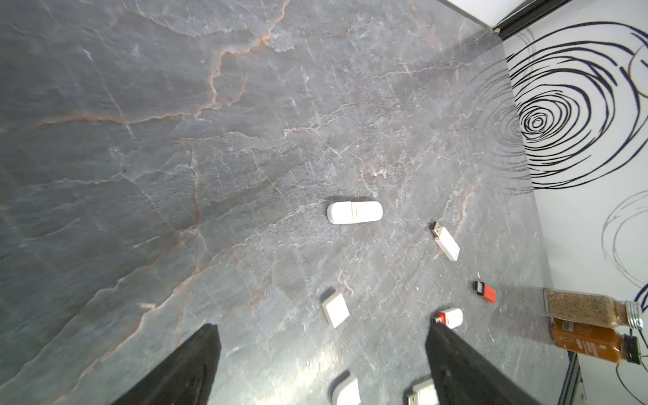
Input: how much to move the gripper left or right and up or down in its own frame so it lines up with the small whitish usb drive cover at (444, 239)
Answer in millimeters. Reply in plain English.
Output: To line the gripper up with the small whitish usb drive cover at (444, 239) in its own frame, it should move 143 mm to the right and 66 mm down.
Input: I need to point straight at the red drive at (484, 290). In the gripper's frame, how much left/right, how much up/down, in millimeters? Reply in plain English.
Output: In the gripper's frame, pointing the fingers straight at the red drive at (484, 290) calls for a shift of 220 mm to the right and 147 mm down.
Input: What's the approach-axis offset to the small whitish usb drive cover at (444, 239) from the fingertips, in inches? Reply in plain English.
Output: The small whitish usb drive cover at (444, 239) lies ahead of the gripper tips, along the gripper axis, by 6.2 in.
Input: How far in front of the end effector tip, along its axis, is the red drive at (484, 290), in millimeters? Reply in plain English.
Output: For the fingertips to be even with the red drive at (484, 290), the arm must advance 162 mm.
